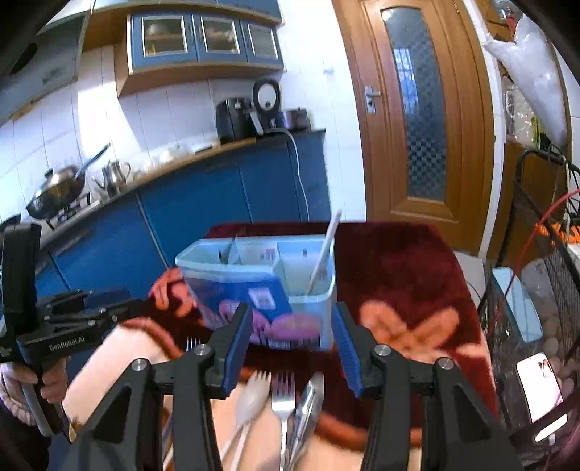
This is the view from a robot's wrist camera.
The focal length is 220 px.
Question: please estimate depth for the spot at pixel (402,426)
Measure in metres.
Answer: It's roughly 0.041m from the lens.

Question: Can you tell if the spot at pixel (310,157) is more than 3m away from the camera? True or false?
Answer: False.

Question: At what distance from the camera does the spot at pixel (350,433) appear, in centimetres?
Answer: 14.6cm from the camera.

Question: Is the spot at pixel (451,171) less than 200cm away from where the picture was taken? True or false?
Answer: True.

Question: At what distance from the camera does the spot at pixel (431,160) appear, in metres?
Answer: Approximately 1.046m.

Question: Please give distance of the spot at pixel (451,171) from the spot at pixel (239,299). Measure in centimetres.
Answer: It comes to 137.2cm.

